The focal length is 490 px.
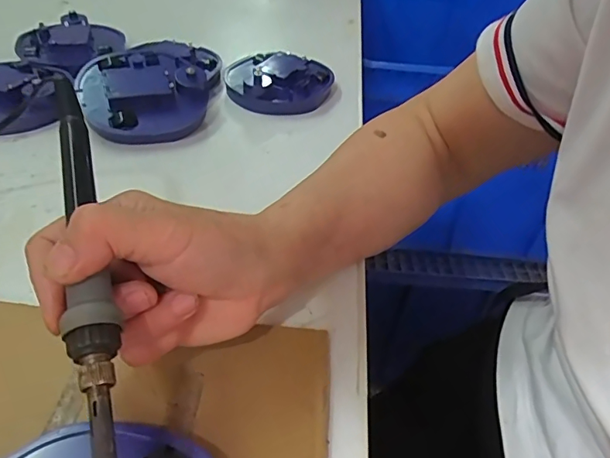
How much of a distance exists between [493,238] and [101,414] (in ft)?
2.648

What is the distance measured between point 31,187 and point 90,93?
98 mm

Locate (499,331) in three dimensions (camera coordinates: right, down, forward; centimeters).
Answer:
(15.7, 8.3, 39.4)

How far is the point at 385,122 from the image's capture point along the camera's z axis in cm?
36.1

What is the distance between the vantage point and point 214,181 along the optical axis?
0.422m

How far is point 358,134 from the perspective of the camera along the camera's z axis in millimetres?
357

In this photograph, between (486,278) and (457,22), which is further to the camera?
(457,22)

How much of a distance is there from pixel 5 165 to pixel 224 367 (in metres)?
0.249

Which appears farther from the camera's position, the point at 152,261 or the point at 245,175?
the point at 245,175

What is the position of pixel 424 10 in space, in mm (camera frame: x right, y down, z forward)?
(247, -451, 1009)

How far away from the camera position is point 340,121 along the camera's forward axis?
0.489 meters

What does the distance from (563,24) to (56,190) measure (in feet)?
1.168

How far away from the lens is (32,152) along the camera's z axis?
38.2 centimetres

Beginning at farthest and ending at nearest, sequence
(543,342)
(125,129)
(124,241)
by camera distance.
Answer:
(125,129), (543,342), (124,241)

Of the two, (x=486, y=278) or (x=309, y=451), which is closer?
(x=309, y=451)

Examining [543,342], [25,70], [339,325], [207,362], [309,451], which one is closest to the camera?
[309,451]

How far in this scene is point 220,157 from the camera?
43.0 cm

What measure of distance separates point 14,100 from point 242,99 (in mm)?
196

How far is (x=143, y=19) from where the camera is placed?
1062 mm

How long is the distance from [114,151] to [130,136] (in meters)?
0.018

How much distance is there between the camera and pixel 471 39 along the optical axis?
1.046m

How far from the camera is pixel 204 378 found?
10.08 inches

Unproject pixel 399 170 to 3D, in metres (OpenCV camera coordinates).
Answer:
(0.064, -0.040, 0.331)
